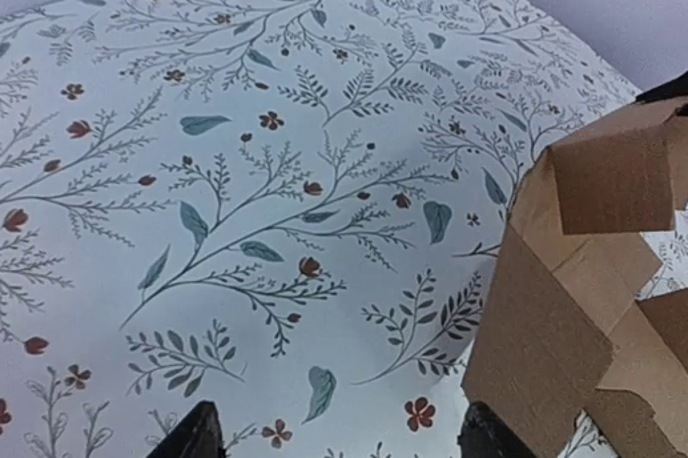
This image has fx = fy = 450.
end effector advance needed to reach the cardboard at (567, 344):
0.038 m.
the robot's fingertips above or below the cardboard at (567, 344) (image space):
Below.
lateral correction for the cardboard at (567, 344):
Right.
